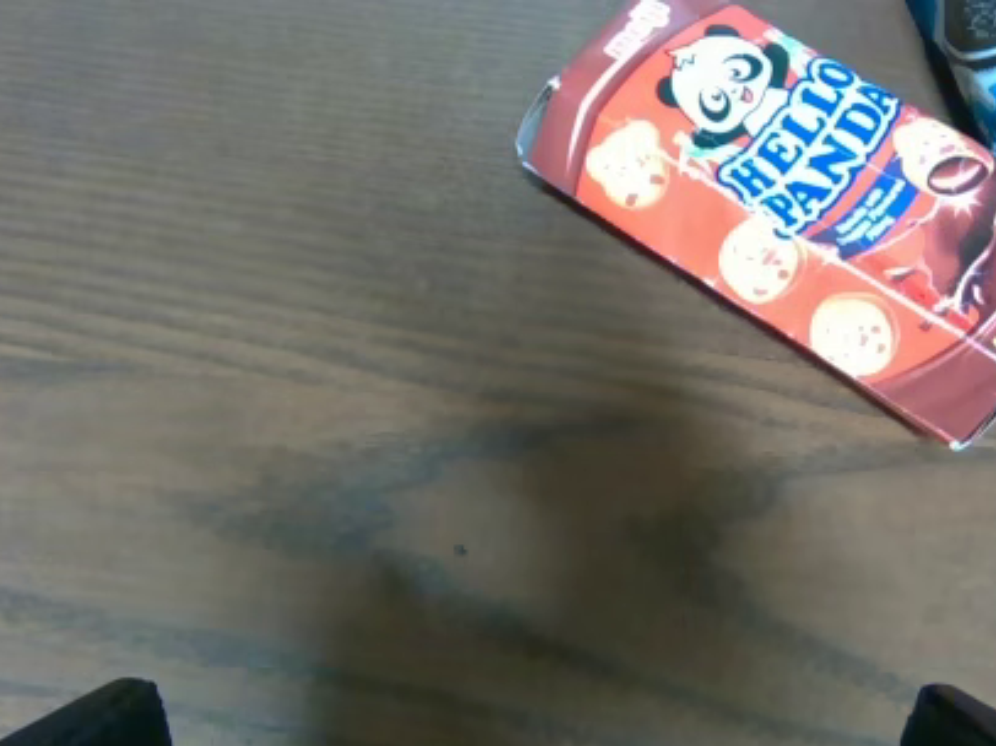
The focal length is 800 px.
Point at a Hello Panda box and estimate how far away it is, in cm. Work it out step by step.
Pixel: (815, 209)
Edge pixels: (738, 308), (878, 86)
Size in the image = sqrt((878 - 738)^2 + (308 - 86)^2) = 262 px
Real size ≈ 6.8 cm
Distance = focal length * real size / size in the image = 800 * 6.8 / 262 = 20.8 cm
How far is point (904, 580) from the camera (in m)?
0.204
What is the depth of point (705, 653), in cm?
19.6
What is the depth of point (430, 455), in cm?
21.1
